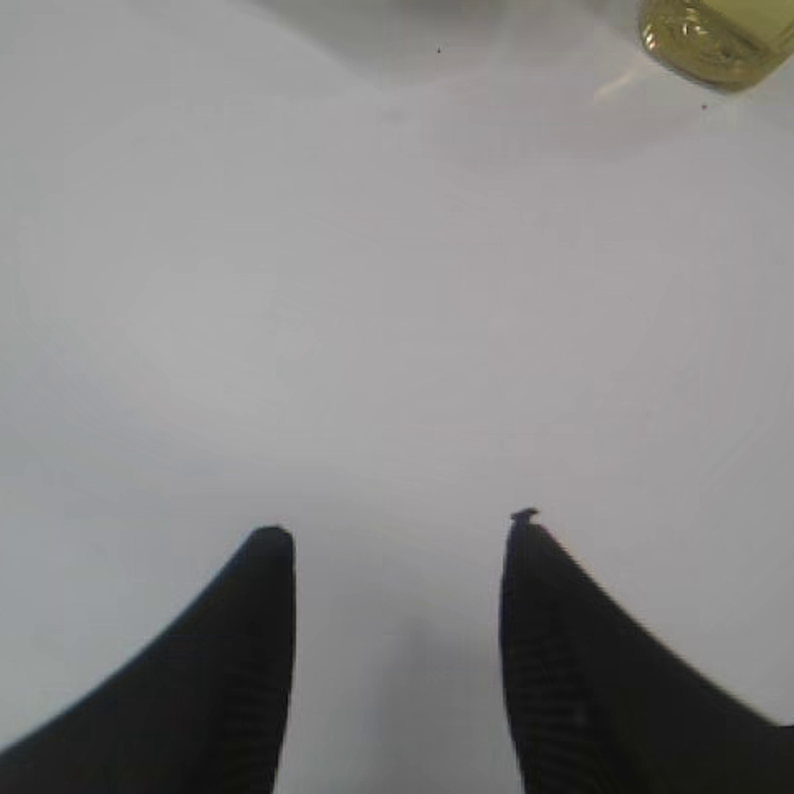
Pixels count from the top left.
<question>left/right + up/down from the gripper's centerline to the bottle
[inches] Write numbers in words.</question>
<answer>five inches right; three inches up</answer>
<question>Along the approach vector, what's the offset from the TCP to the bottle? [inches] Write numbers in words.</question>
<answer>ten inches</answer>
